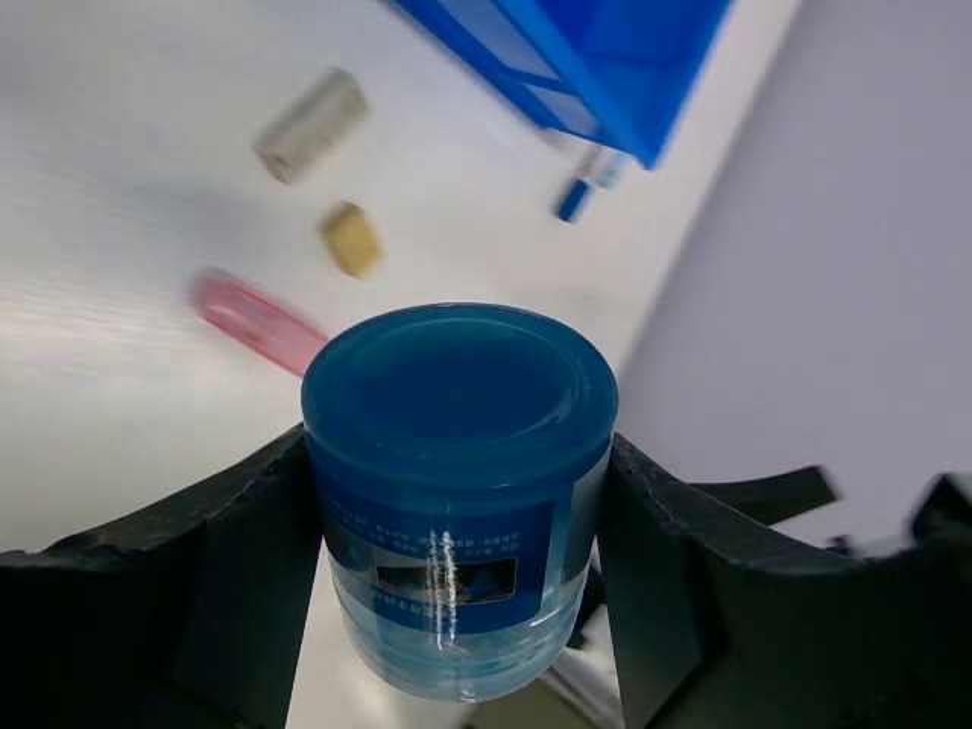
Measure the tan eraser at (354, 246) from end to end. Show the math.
Real size ≈ 3.4 cm
Endpoints: (335, 211), (367, 268)
Size in the image = √((367 - 335)² + (268 - 211)²) = 65 px
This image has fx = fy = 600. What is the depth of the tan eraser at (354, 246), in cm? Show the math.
Distance from the camera = focal length · real size / size in the image = 600 · 3.4 / 65 = 31.4 cm
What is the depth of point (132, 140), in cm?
21.4
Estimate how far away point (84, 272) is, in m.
0.22
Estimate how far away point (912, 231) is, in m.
0.63
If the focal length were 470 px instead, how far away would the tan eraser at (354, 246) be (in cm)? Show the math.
Distance from the camera = focal length · real size / size in the image = 470 · 3.4 / 65 = 24.6 cm
